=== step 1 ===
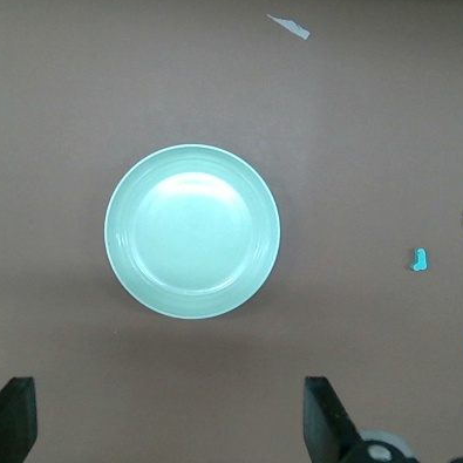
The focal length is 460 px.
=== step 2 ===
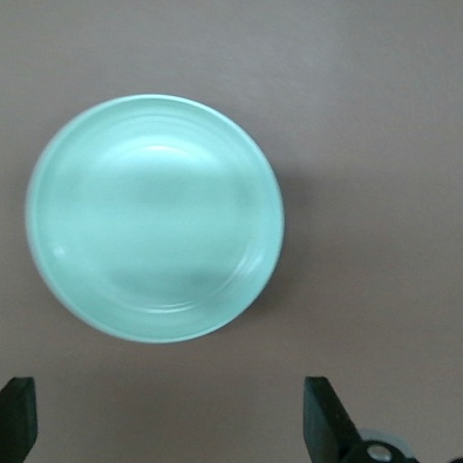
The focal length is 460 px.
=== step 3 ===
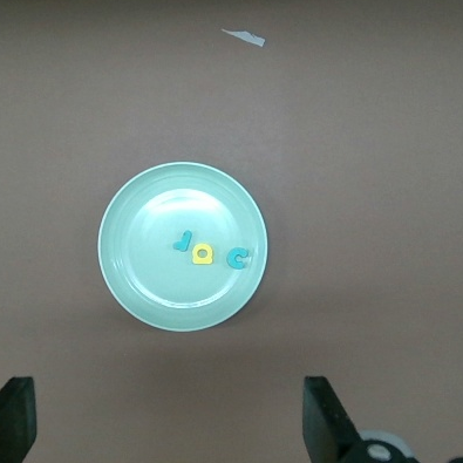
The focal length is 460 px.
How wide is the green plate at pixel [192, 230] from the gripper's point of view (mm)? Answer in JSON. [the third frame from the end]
{"value_mm": 198}
